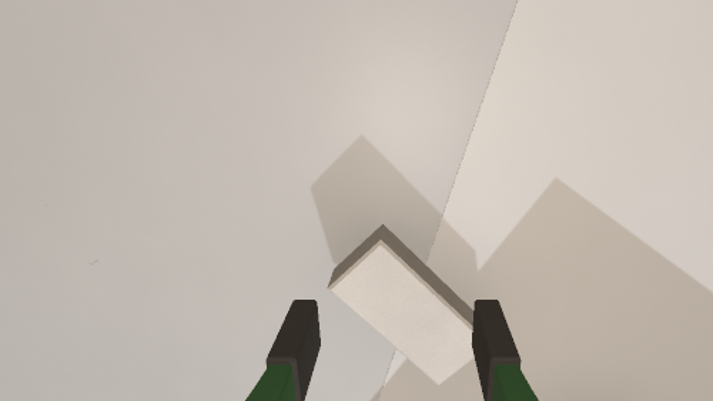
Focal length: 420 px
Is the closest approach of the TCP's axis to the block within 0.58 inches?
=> no
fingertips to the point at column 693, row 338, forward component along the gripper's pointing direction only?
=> 2.8 inches
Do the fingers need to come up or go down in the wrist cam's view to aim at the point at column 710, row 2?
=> up
